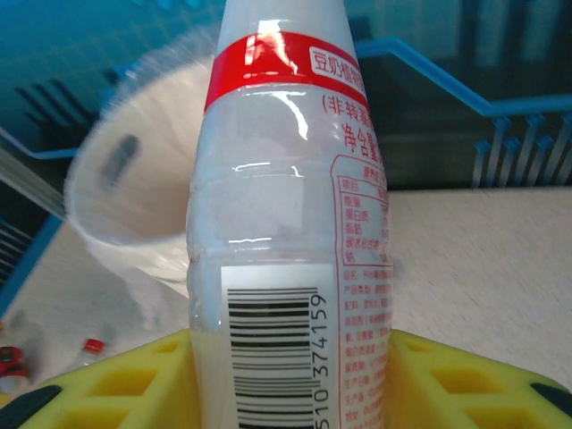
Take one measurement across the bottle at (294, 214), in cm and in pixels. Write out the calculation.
Actual span: about 5.0 cm
Endpoints: (188, 214), (387, 214)
Span in the image = 387 - 188 = 199 px
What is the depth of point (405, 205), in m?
0.56
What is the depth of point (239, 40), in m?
0.09
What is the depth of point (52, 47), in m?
0.49
